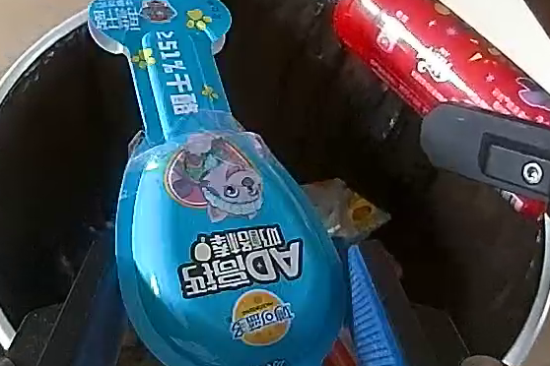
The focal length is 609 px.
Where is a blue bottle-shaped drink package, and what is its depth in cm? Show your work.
Pixel: (221, 217)
Edges: (116, 213), (301, 187)
Apparent span = sqrt((301 - 116)**2 + (213 - 187)**2) = 187 px
Physical span ~ 3.7 cm
Distance from the camera = focal length * physical span / apparent span = 609 * 3.7 / 187 = 12.0 cm
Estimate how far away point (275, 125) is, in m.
0.292
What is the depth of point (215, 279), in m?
0.103
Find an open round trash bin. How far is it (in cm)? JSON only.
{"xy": [4, 108], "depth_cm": 19.9}
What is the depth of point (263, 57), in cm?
27.4
